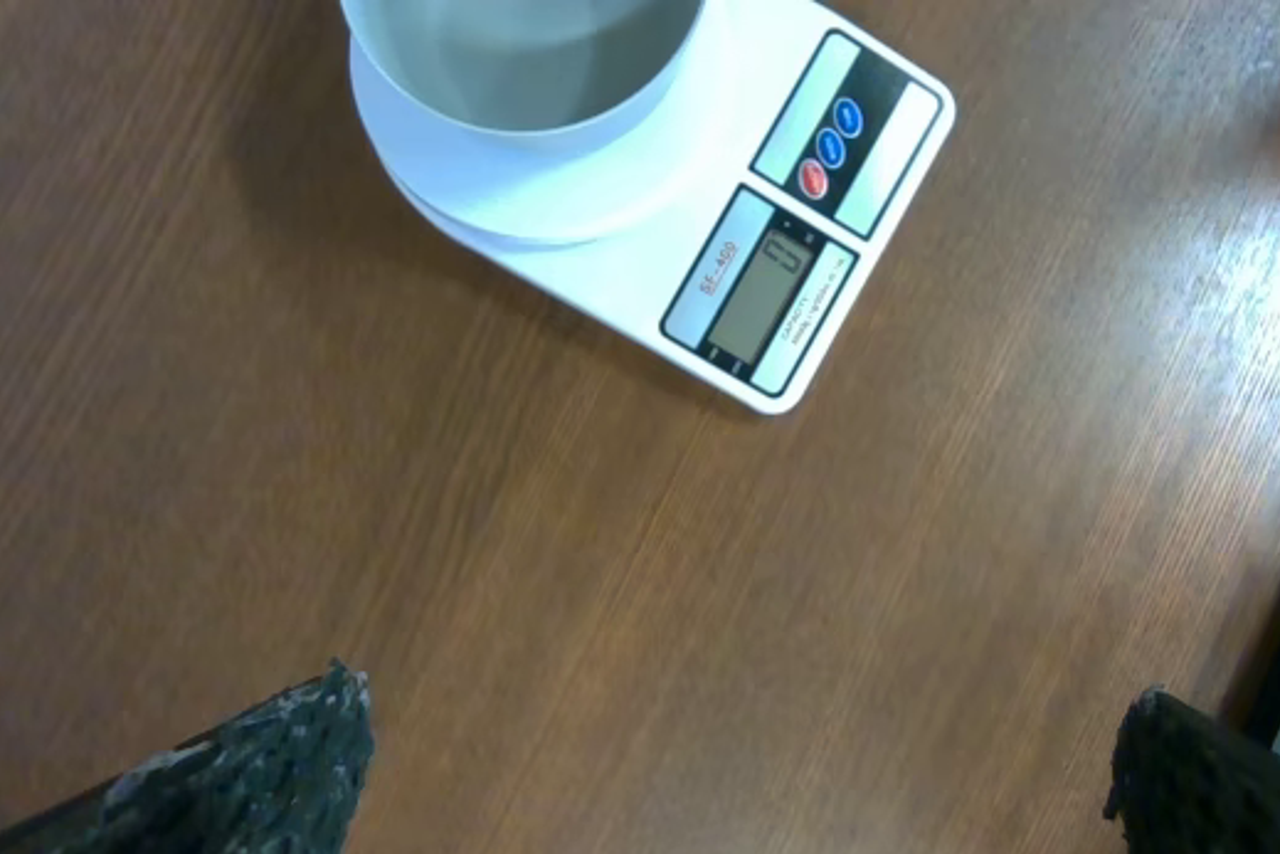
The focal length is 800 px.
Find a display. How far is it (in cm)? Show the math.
Pixel: (773, 275)
Endpoints: (730, 351), (793, 240)
Size in the image = sqrt((793 - 730)^2 + (351 - 240)^2) = 128 px
Real size: about 5.1 cm
Depth = focal length * real size / size in the image = 800 * 5.1 / 128 = 31.9 cm
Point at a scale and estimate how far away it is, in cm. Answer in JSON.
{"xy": [701, 230], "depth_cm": 31.2}
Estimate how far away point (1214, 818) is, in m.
0.080
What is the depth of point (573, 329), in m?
0.332
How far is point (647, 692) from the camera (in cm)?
32.6
